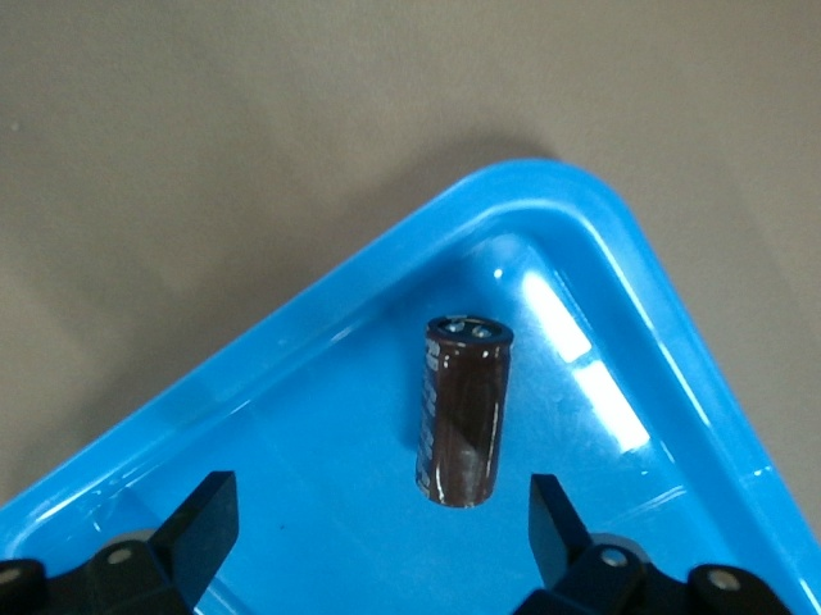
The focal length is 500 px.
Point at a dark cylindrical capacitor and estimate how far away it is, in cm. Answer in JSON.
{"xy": [468, 346], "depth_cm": 15.2}
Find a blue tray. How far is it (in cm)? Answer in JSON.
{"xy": [622, 409], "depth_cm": 19.1}
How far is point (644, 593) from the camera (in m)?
0.097
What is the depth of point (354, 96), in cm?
16.0
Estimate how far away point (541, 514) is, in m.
0.135
